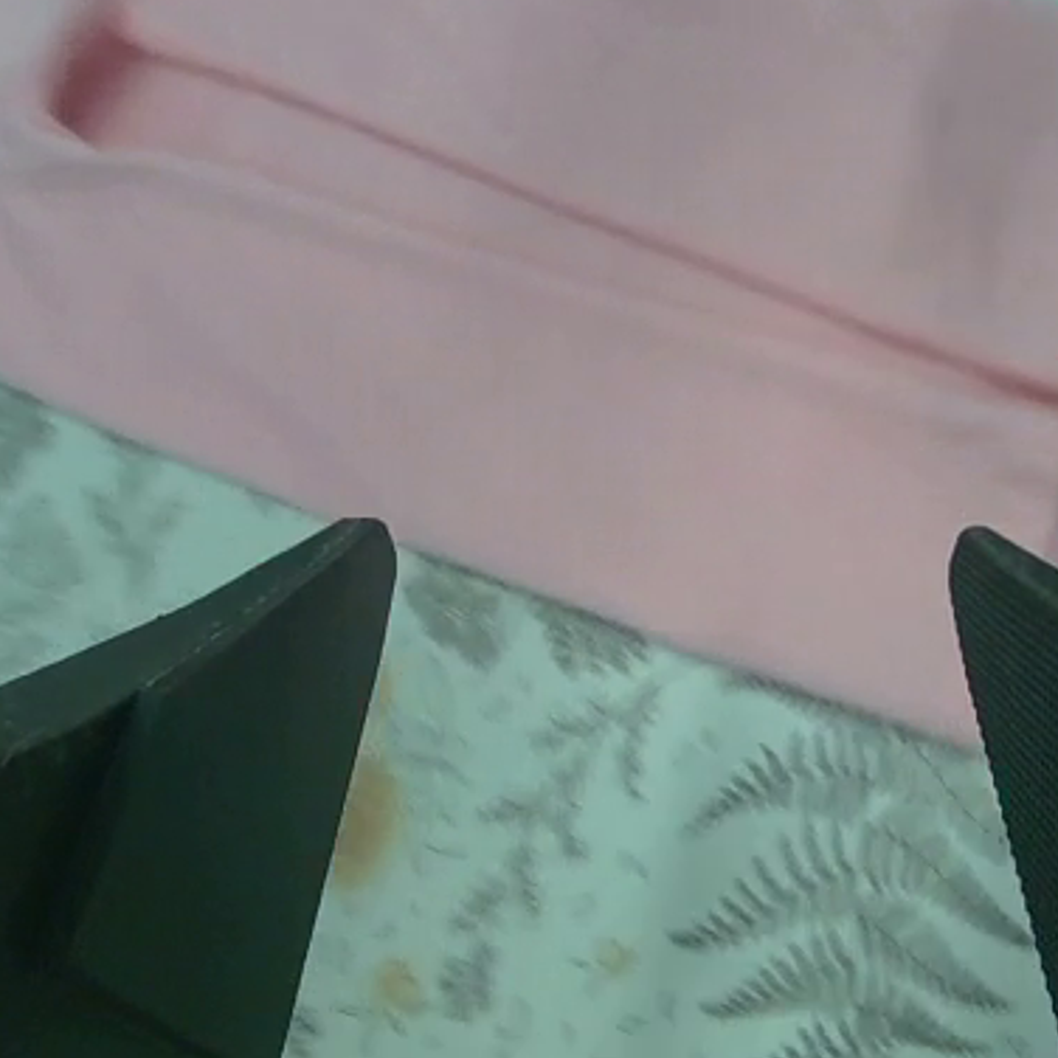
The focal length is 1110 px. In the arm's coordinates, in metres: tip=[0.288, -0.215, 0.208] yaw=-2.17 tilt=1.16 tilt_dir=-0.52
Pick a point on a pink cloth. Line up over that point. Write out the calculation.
Pink cloth: pixel (685, 271)
Going straight down, the gripper lands at: (788, 646)
Offset right in the picture ≈ -0.030 m
Offset up in the picture ≈ 0.119 m
Picture right, in the arm's axes = (cos(yaw), sin(yaw)) = (cos(-2.17), sin(-2.17)) = (-0.564, -0.826)
Picture up, in the arm's axes = (-sin(yaw), cos(yaw)) = (0.826, -0.564)
Move = offset right × picture right + offset up × picture up = -0.030 × (-0.564, -0.826) + 0.119 × (0.826, -0.564) = (0.115, -0.042) m
Goal = tip + move = (0.288, -0.215) + (0.115, -0.042) = (0.403, -0.257) m
Length of the move = √(0.115² + (-0.042)²) = 0.122 m
Lined up already (within 0.02 m)? 0.122 ≥ 0.02, so no
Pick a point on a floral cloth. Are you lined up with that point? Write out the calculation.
Floral cloth: pixel (628, 862)
Going straight down, the gripper lands at: (788, 646)
Offset right in the picture ≈ -0.047 m
Offset up in the picture ≈ -0.060 m
Picture right, in the arm's axes = (cos(yaw), sin(yaw)) = (cos(-2.17), sin(-2.17)) = (-0.564, -0.826)
Picture up, in the arm's axes = (-sin(yaw), cos(yaw)) = (0.826, -0.564)
Move = offset right × picture right + offset up × picture up = -0.047 × (-0.564, -0.826) + (-0.060) × (0.826, -0.564) = (-0.023, 0.073) m
Goal = tip + move = (0.288, -0.215) + (-0.023, 0.073) = (0.265, -0.142) m
Length of the move = √((-0.023)² + 0.073²) = 0.077 m
Lined up (within 0.02 m)? 0.077 ≥ 0.02, so no
